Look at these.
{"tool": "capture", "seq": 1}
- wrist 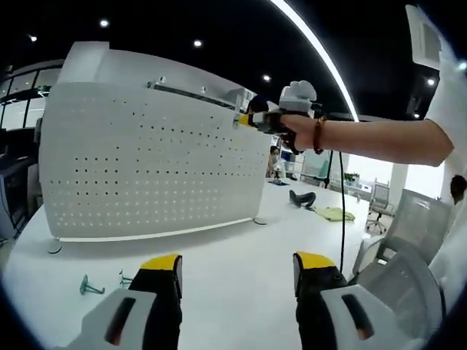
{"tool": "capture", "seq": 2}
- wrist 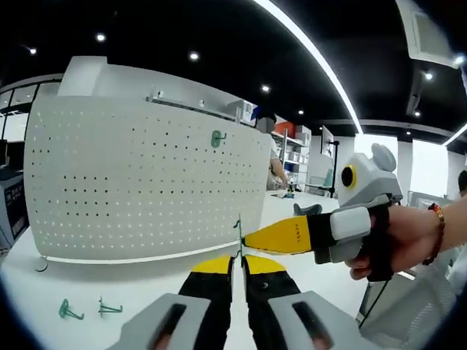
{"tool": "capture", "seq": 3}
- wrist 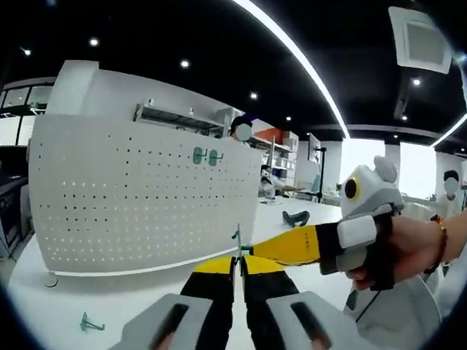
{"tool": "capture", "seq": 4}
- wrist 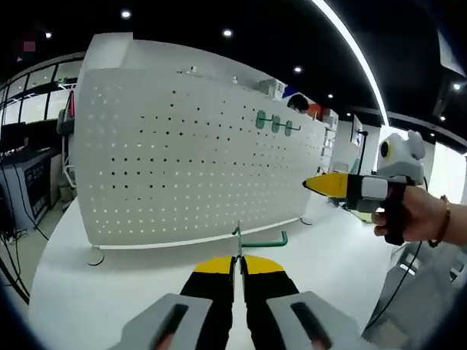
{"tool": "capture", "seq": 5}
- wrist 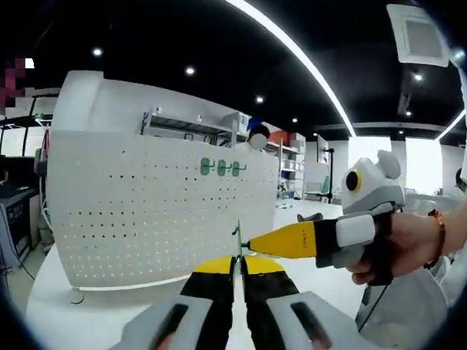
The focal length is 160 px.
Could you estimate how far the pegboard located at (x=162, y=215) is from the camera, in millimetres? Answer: Close to 342mm.
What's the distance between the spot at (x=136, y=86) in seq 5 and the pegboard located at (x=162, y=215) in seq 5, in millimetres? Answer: Straight line: 2929mm.
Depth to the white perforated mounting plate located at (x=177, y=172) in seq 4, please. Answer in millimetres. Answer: Around 309mm.
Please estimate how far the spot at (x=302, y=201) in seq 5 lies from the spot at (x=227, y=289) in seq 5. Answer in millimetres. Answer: About 2119mm.
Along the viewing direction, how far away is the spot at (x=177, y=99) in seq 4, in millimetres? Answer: Somewhere near 264mm.
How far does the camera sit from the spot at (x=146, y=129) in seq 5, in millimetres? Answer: Close to 1918mm.
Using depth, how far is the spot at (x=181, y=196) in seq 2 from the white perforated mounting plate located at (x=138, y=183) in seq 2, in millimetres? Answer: Just about 106mm.
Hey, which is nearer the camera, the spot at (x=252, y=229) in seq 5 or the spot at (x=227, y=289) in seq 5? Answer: The spot at (x=227, y=289) in seq 5 is nearer.
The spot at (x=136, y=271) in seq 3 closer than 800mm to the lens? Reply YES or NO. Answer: YES.
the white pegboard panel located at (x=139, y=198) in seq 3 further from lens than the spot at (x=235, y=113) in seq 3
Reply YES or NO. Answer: NO.
